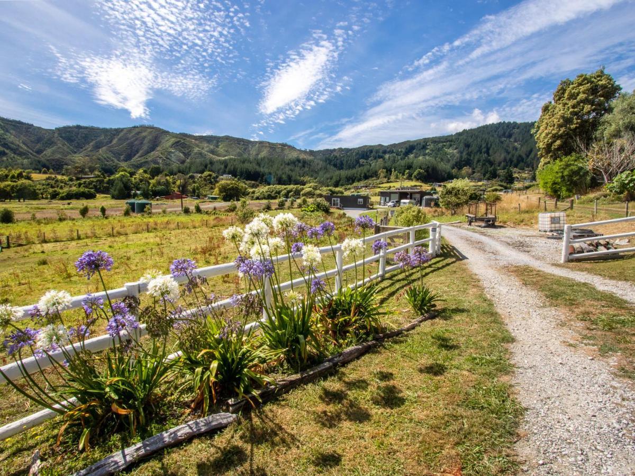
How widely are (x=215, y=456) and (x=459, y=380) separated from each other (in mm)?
2777

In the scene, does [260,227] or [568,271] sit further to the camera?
[568,271]

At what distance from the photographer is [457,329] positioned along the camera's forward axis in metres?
5.07

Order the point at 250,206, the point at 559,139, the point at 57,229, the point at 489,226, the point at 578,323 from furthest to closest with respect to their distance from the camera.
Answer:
the point at 250,206, the point at 559,139, the point at 57,229, the point at 489,226, the point at 578,323

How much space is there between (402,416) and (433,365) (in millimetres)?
1160

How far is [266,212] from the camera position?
511 centimetres

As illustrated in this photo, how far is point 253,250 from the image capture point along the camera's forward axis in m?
3.74

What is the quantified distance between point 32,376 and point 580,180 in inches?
1473

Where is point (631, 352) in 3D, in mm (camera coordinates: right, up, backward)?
(4143, -1511, -3949)

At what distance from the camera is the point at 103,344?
3414 millimetres

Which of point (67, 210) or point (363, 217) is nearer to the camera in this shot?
point (363, 217)

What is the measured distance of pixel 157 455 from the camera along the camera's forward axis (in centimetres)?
261

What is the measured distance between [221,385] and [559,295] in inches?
272

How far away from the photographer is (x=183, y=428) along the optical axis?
2789 mm

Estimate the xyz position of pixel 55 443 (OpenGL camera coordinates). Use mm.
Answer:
(-2407, -1887, -2748)

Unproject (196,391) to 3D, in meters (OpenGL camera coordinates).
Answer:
(-1.25, -1.59, -3.09)

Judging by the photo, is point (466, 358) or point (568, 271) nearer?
point (466, 358)

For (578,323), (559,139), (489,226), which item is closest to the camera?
(578,323)

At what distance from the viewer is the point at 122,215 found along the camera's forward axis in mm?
45781

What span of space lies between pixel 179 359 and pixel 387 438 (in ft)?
7.57

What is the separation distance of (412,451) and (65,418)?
3115 mm

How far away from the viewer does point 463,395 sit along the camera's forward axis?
3.26 meters

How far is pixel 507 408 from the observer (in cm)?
305
